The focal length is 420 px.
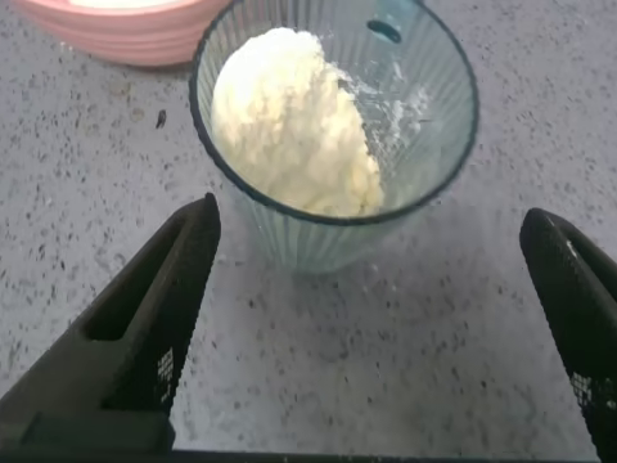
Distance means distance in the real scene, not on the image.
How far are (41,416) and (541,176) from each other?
0.257 m

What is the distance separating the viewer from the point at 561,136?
248mm

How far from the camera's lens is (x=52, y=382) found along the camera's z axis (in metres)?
0.068

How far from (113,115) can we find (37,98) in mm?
41

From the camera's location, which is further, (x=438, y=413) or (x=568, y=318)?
(x=438, y=413)

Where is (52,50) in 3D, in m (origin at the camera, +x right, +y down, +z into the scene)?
(-0.143, -0.101, 0.242)

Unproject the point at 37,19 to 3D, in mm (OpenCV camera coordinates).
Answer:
(-111, -87, 179)

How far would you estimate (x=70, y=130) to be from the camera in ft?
0.750

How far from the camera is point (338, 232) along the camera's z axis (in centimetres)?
11.4

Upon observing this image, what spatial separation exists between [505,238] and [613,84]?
14.1cm

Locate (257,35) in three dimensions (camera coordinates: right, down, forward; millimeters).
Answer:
(-17, -67, 143)

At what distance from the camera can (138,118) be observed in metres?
0.233

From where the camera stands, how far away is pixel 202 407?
0.635 feet

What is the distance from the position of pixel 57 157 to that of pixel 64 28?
71 mm

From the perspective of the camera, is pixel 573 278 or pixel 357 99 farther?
pixel 357 99

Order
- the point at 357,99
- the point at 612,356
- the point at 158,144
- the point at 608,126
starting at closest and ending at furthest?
the point at 612,356, the point at 357,99, the point at 158,144, the point at 608,126

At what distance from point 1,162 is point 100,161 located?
48mm

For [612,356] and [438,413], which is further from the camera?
[438,413]

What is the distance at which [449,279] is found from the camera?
0.714 ft

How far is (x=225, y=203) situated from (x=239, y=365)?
82 mm

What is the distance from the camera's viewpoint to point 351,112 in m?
0.163

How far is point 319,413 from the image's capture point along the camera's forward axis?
0.641 feet

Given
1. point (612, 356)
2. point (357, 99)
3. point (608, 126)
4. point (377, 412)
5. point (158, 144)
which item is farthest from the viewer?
point (608, 126)
